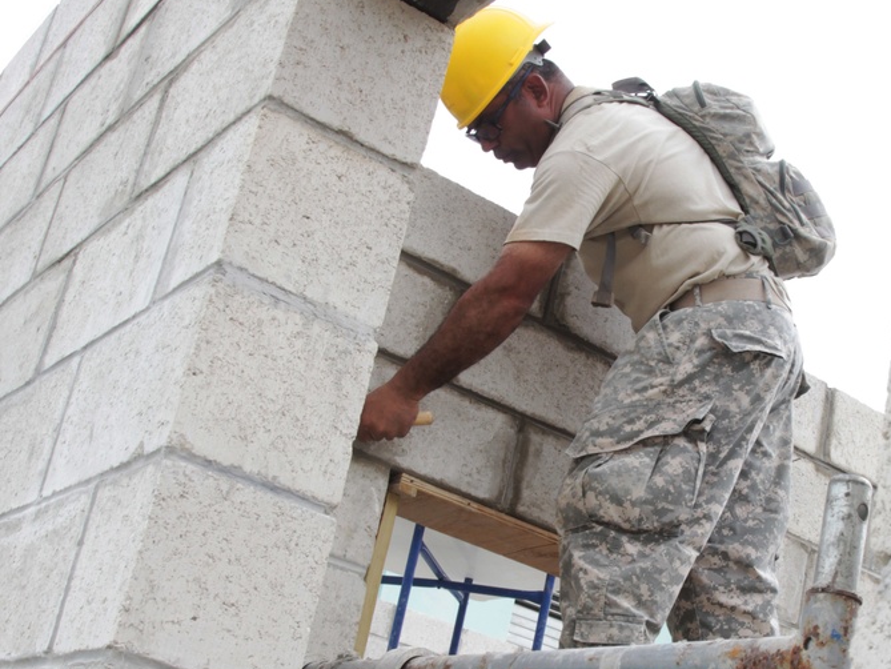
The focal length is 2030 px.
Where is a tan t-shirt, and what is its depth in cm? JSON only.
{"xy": [635, 204], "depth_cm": 360.5}
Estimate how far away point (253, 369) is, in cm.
305.7
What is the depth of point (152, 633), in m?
2.878
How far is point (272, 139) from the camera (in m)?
3.162
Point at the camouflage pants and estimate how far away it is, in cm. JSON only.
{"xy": [683, 491], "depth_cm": 342.2}
